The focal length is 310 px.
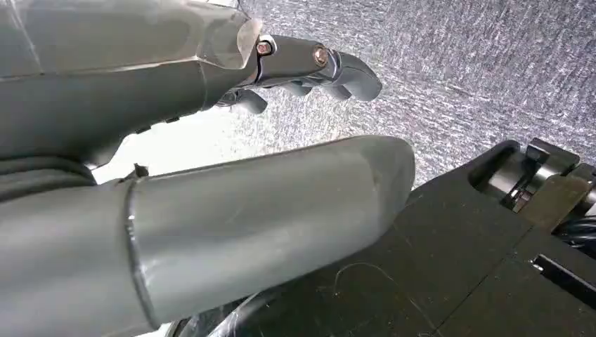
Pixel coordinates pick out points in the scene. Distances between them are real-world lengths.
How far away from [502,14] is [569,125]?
243 millimetres

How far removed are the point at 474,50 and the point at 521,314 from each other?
0.654m

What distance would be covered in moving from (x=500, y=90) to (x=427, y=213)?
1.889ft

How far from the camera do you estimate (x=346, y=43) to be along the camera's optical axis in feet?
2.891

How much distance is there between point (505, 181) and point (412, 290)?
12.1 cm

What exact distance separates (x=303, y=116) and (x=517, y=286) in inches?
36.71

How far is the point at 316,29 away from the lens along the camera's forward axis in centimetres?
96.4

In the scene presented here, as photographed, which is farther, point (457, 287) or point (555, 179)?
point (555, 179)

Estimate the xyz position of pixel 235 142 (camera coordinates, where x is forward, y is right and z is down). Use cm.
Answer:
(131.2, -26.2, -11.8)

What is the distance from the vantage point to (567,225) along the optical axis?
0.146 meters

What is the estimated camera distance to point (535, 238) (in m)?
0.125

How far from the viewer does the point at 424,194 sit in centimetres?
14.4

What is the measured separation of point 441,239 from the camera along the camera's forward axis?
4.88 inches

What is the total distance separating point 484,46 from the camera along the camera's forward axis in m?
0.597

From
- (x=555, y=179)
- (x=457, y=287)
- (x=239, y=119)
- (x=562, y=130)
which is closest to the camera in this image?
(x=457, y=287)

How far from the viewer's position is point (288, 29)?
106.3 cm

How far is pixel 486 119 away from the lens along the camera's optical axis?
23.42 inches

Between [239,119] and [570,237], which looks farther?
[239,119]

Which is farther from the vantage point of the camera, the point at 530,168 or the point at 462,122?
the point at 462,122

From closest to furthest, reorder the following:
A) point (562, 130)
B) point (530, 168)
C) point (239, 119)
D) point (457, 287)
point (457, 287) < point (530, 168) < point (562, 130) < point (239, 119)

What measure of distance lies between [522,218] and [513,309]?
0.156ft

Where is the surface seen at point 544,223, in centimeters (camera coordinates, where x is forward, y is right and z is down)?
(13.4, 11.0, 2.4)

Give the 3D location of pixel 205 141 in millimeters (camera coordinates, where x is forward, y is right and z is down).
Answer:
(1476, -442, -140)
